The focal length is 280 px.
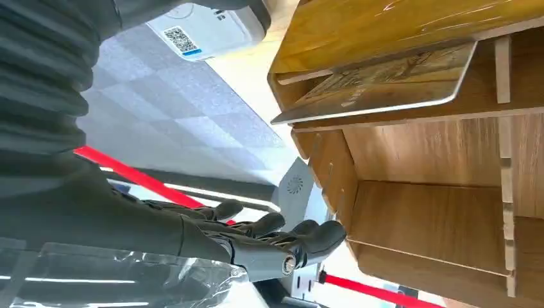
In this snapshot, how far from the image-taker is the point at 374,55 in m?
0.114

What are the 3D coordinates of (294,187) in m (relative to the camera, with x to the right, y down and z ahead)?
(0.106, 0.148, 1.325)

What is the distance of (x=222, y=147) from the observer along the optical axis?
2.770 meters

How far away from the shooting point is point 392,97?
7.3cm

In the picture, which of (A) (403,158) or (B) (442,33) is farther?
(A) (403,158)

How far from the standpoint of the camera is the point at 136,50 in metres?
1.749

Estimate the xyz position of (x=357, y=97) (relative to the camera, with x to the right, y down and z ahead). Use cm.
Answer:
(2.6, -1.8, 8.4)

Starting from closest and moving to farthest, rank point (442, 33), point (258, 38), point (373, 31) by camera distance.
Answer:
point (442, 33) < point (373, 31) < point (258, 38)

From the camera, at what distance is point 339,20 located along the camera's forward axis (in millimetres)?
140

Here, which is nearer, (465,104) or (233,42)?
(465,104)

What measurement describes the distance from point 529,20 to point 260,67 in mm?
194

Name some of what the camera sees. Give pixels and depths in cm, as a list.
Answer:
- tray (423, 218): 18.8 cm

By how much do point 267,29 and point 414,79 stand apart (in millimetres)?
135

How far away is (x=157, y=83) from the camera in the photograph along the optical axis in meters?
2.040

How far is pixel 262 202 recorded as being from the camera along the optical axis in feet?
10.563

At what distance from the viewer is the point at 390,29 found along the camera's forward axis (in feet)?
0.377

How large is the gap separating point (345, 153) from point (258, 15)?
0.117 m

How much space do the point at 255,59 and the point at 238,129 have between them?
204.7 centimetres
